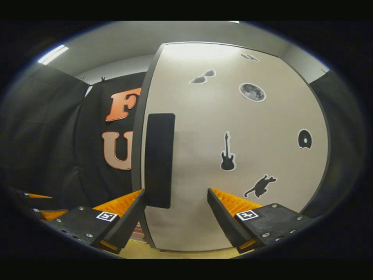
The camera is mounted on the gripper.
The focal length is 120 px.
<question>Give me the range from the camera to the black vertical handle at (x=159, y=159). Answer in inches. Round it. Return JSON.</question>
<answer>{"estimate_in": 6}</answer>
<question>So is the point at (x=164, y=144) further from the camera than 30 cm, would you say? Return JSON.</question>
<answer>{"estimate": false}</answer>
